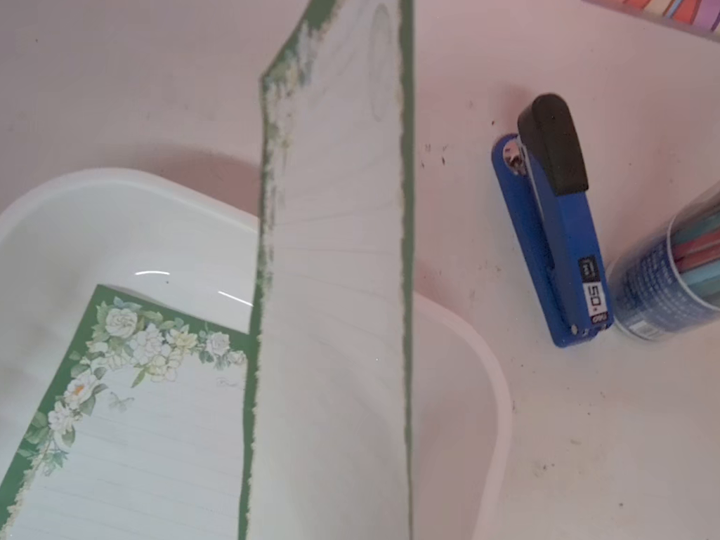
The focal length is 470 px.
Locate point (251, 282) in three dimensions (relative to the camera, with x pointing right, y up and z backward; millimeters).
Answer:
(-61, -8, -285)

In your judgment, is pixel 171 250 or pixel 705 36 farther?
pixel 705 36

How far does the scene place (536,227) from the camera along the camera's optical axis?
334mm

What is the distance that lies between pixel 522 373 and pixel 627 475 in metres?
0.094

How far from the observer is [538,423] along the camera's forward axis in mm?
291

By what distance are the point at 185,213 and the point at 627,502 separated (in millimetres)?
312

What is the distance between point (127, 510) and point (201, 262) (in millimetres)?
129

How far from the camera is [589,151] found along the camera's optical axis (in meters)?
0.379

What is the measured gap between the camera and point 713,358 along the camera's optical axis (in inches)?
12.61

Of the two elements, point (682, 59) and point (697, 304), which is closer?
point (697, 304)

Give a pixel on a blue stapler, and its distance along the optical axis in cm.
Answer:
(560, 225), 30.2 cm

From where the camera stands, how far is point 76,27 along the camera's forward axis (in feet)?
1.184

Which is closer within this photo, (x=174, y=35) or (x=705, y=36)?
(x=174, y=35)

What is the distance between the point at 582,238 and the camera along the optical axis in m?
0.299

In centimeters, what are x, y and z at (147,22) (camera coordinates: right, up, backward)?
(-14.5, 15.9, -36.9)

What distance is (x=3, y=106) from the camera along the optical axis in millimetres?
335

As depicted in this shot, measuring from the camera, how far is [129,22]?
1.205ft

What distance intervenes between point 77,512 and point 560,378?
0.949 feet
